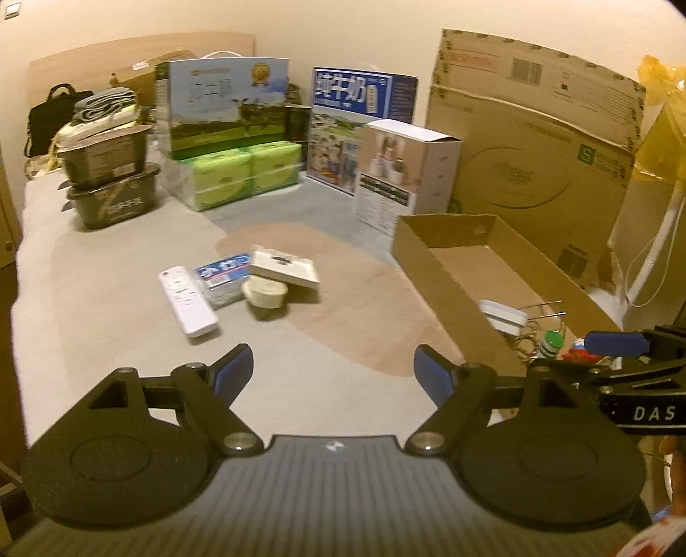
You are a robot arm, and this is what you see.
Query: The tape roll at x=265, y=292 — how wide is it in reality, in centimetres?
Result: Roughly 3.6 cm
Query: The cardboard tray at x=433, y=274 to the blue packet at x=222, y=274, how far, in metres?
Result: Roughly 0.261 m
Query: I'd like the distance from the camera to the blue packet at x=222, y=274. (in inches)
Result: Roughly 14.7 in
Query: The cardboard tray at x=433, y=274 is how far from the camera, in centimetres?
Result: Roughly 39.0 cm
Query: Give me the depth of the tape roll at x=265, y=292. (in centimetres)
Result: Roughly 34.5 cm
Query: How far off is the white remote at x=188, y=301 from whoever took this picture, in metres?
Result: Roughly 0.348 m
